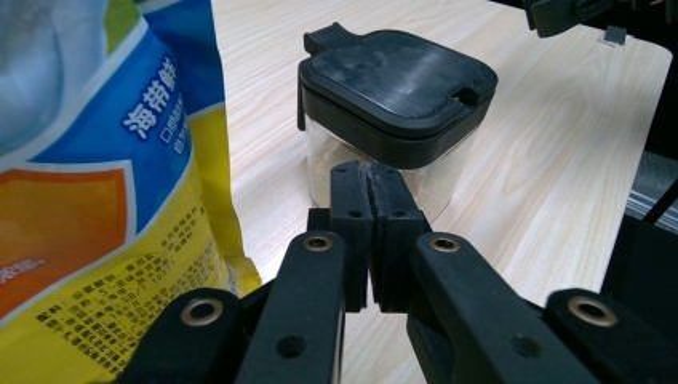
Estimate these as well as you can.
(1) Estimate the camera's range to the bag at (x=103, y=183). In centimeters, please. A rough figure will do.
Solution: It's 7 centimeters away.
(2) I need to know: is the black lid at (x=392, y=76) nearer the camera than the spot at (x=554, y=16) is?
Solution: yes
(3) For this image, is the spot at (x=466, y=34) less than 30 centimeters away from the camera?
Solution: no
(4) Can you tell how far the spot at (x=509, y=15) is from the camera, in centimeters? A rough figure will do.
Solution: It's about 44 centimeters away.
